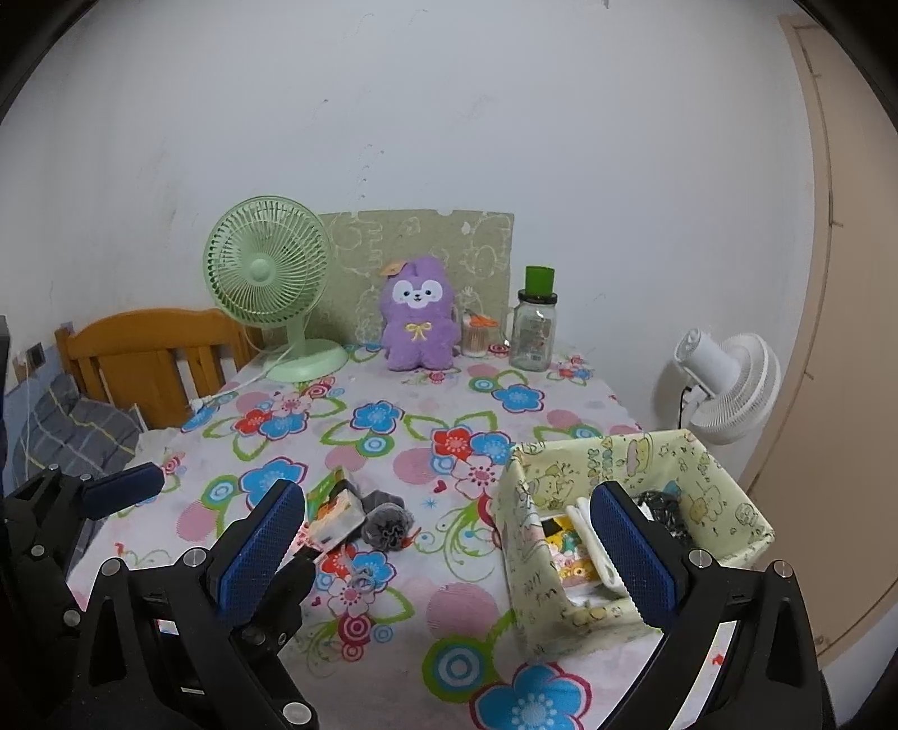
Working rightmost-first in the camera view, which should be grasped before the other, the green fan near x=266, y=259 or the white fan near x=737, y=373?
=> the white fan
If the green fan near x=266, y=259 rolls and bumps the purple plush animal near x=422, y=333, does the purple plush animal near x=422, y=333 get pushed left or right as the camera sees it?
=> right
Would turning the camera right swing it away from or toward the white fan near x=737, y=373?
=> toward
